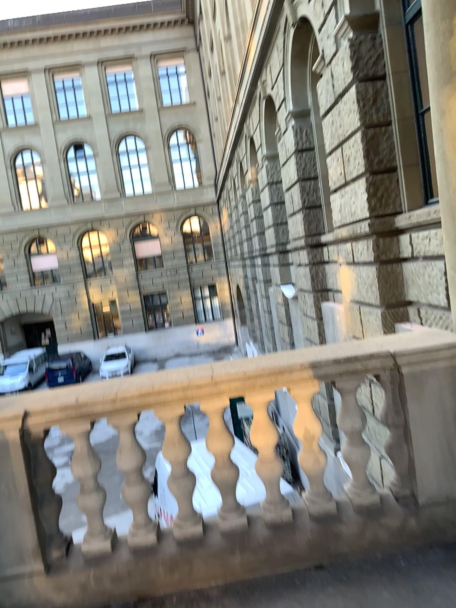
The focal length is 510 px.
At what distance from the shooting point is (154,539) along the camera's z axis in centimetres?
252

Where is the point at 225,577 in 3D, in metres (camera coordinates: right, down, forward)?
(-0.01, 1.34, 2.42)

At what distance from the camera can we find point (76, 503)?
2547 millimetres

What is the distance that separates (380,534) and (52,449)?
1655mm

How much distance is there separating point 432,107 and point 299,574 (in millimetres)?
2354

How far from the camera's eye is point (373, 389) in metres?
2.55

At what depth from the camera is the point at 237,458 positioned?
100 inches

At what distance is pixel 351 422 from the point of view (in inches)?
101

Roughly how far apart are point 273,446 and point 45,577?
124cm

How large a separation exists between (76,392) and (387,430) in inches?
61.9

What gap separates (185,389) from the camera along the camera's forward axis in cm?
239

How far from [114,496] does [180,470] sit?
0.37 m

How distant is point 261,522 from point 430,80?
2.34 metres

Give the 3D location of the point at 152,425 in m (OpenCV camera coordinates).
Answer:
(-0.36, 0.62, 2.46)

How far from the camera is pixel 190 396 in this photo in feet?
7.89

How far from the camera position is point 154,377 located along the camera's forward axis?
7.89 feet

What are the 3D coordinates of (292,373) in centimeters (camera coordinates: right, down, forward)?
(31, 36, 242)

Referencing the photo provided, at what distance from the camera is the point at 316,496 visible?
255cm
